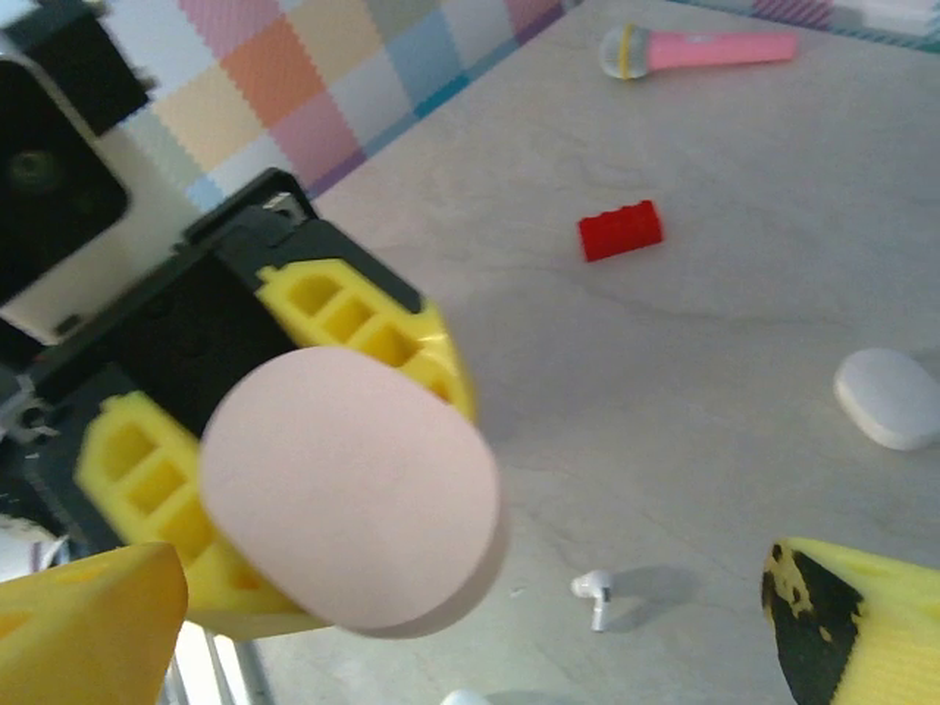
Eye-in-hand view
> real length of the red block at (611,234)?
Roughly 61mm.
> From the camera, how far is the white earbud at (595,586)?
Roughly 323mm from the viewpoint.
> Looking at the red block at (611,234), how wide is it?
Close to 34mm.
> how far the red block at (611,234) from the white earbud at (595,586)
Around 271mm, point to point.
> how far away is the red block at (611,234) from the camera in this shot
Around 463mm.
